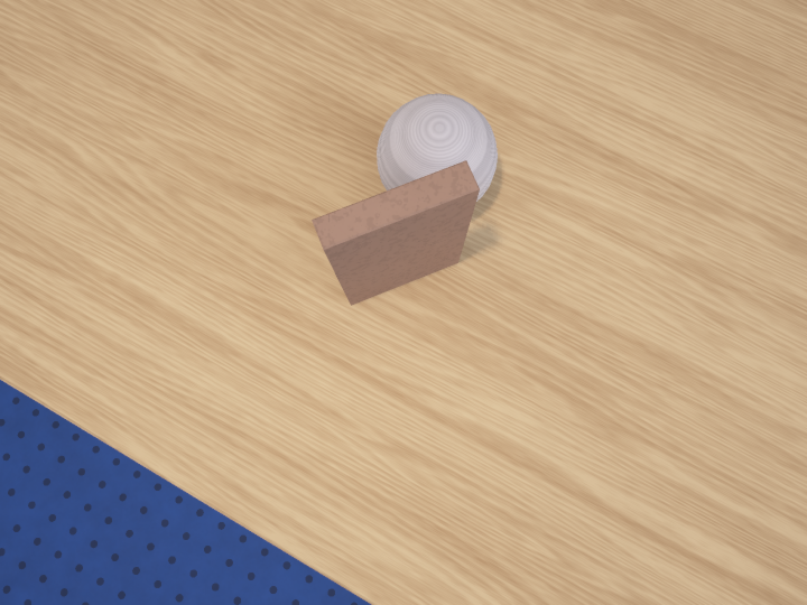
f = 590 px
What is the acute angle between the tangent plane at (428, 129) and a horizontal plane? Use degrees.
9 degrees
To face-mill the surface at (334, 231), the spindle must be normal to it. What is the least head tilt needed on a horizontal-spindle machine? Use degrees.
90 degrees
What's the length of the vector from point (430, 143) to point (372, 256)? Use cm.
6.9 cm
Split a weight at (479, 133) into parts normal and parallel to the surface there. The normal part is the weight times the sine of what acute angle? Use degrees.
50 degrees
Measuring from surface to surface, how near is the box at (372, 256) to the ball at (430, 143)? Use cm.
0.7 cm
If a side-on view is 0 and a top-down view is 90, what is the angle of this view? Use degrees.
78 degrees
